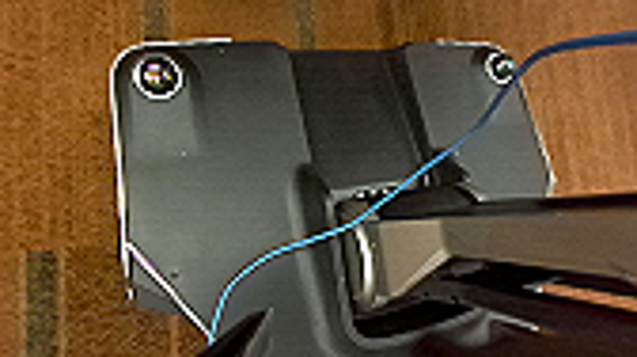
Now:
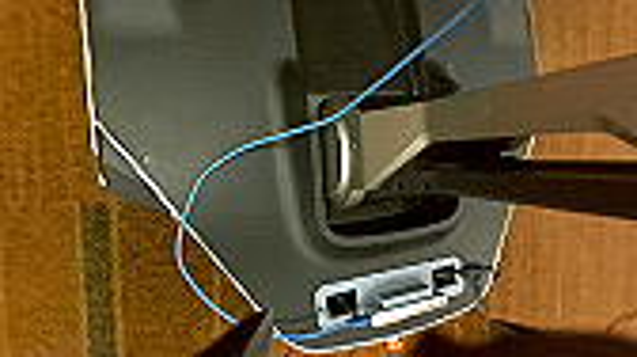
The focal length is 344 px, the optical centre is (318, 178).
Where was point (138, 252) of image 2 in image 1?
[86, 302]
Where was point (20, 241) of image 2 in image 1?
out of view
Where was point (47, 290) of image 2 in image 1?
out of view
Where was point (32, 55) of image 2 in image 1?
out of view
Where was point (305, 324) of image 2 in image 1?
out of view
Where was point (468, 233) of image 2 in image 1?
hidden
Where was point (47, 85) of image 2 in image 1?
out of view
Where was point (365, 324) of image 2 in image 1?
out of view
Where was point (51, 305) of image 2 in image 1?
out of view
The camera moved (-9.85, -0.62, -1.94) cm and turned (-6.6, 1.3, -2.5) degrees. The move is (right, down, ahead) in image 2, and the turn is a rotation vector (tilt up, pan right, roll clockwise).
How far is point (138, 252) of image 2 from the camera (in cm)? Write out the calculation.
Same point in image 1: (86, 302)
Lens distortion: small
Corrected for the turn = (86, 302) rotated by (6.6, -1.3, 2.5) degrees = (78, 250)
Shift in x = 78 - 138 = -60 px
Pixels from centre = 78 - 318 = -240 px
Depth = (focal length * move right - pixels from centre * move ahead) / shift = (344 * (-9.85) - (-240) * (-1.94)) / (-60) = (-3388.4 - 465.6) / (-60) = -3854 / (-60) = 64.2 cm
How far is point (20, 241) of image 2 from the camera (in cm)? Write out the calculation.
Same point in image 1: out of view, so can't triangulate
Estimated depth ~ 58.1 cm
